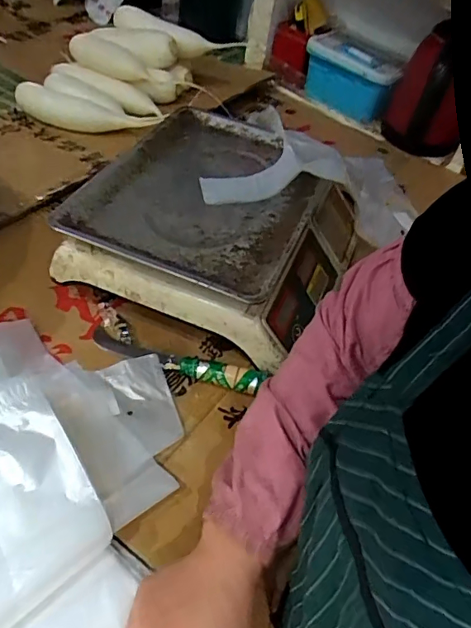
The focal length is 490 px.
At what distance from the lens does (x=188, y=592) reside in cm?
33.1

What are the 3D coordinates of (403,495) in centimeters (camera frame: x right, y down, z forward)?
(7.3, 7.8, 21.0)

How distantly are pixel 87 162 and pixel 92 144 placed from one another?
62 mm

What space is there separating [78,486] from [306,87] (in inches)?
37.22

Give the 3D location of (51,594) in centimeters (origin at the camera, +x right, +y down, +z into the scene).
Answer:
(-13.3, 20.3, 35.1)

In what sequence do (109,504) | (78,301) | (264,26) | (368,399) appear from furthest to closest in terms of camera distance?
(264,26), (78,301), (109,504), (368,399)

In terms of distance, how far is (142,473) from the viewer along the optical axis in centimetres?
43.6

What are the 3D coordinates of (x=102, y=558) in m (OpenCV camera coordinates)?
(-0.106, 0.195, 0.387)

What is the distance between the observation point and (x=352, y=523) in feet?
0.770

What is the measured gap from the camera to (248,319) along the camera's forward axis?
19.23 inches

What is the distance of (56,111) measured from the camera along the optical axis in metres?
0.808

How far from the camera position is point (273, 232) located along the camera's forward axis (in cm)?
55.8

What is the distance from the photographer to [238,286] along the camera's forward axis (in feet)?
1.597

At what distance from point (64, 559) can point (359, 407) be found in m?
0.249

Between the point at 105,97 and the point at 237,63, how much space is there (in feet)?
1.328

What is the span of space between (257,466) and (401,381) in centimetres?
16.2

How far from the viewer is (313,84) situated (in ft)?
3.338

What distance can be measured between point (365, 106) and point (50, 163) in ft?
2.053

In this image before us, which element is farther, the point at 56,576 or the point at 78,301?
the point at 78,301

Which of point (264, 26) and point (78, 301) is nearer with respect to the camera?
point (78, 301)

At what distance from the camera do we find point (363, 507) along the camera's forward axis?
0.755 ft

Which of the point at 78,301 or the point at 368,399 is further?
the point at 78,301

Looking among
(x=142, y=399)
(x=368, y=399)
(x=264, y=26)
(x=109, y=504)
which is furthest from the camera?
(x=264, y=26)
